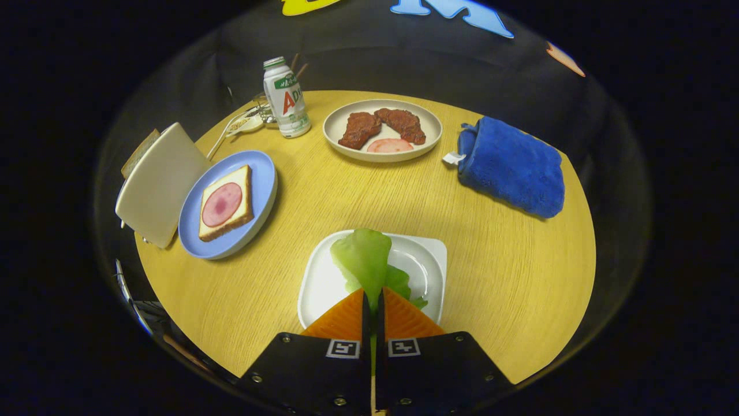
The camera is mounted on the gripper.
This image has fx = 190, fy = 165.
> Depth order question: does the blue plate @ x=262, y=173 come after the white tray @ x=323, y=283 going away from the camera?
Yep.
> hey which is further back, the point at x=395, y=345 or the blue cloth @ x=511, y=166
The blue cloth @ x=511, y=166.
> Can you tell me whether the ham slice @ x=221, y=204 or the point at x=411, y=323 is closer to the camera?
The point at x=411, y=323.
